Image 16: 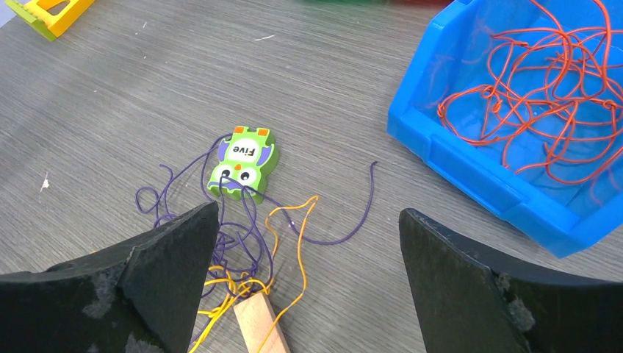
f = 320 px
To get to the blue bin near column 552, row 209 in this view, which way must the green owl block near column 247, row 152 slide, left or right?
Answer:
right
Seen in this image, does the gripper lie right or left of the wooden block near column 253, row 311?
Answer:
right
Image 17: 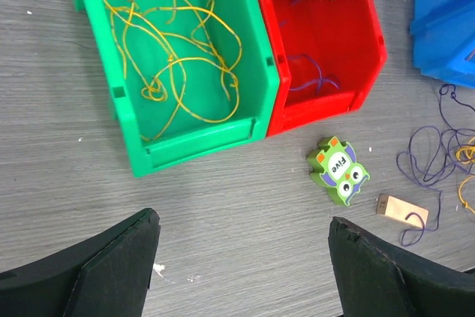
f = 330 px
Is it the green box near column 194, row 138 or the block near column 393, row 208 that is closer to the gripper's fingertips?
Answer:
the green box
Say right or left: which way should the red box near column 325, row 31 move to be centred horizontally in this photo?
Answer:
left
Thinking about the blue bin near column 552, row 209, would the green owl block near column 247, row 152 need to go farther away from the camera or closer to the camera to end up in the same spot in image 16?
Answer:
closer
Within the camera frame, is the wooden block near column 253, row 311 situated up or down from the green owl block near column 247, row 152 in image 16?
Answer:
down
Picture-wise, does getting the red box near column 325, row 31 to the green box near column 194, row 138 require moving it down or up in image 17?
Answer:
down
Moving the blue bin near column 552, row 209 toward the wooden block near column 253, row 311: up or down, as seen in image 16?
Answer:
down
